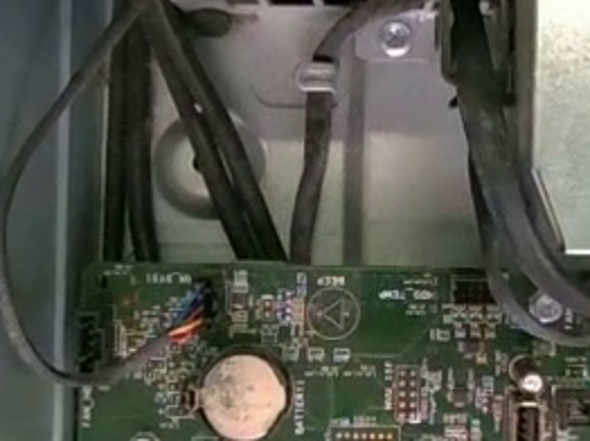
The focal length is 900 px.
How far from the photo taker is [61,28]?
20.7cm

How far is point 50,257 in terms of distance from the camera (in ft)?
0.679

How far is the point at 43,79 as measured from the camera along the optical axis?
200 millimetres

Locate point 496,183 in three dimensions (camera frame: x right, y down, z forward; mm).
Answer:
(32, -6, 140)

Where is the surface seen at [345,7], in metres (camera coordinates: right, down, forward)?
(0.013, -0.052, 0.218)

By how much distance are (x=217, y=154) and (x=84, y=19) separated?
4.4 cm

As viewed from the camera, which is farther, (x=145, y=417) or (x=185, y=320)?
(x=145, y=417)

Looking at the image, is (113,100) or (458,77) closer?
(458,77)

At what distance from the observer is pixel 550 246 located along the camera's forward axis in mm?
136

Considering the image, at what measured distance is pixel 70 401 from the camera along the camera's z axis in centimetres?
22.0

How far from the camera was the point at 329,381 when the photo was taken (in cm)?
21.4

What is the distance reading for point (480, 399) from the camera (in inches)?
8.28

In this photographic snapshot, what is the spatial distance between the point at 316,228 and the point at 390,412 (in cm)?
5.0

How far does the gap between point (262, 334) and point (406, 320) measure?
3.4cm

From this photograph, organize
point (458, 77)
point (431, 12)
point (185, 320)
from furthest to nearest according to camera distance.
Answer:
1. point (431, 12)
2. point (185, 320)
3. point (458, 77)

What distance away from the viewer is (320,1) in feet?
0.686

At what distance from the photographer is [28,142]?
0.185 metres

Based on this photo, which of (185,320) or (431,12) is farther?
(431,12)

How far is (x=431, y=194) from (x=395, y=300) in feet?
0.099

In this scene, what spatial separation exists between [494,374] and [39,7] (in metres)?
0.131

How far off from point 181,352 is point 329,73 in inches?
3.01

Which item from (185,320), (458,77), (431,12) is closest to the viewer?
(458,77)

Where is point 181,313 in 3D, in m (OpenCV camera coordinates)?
(-0.024, 0.020, 0.197)
